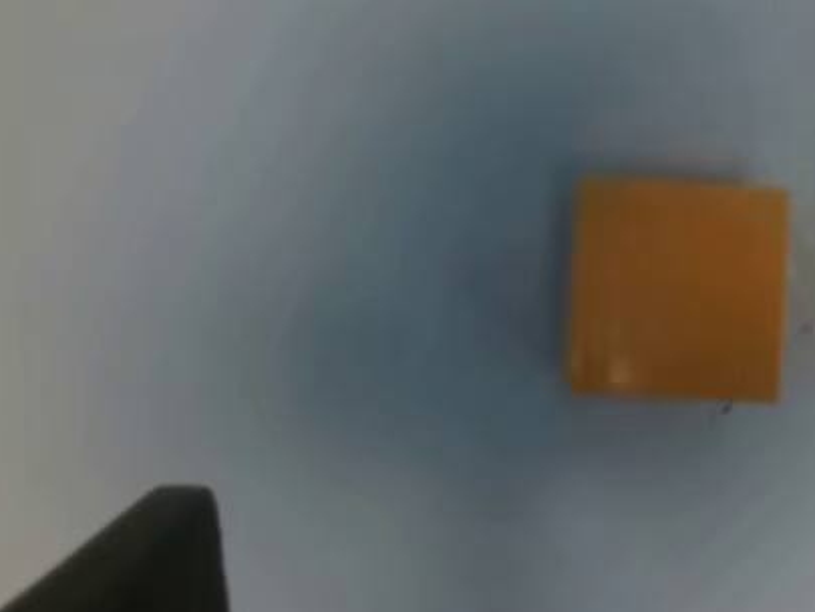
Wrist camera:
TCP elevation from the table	146 mm
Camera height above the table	270 mm
